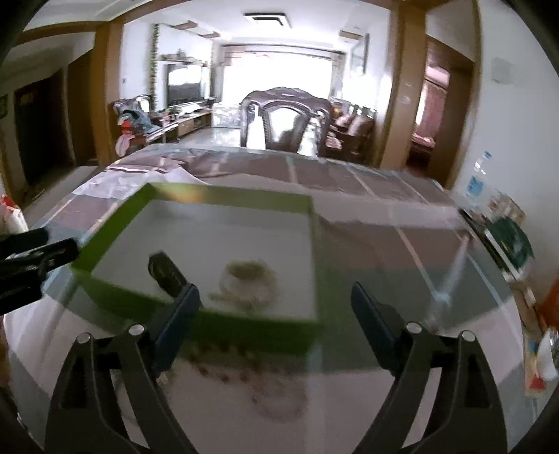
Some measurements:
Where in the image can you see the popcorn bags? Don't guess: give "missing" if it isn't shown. missing
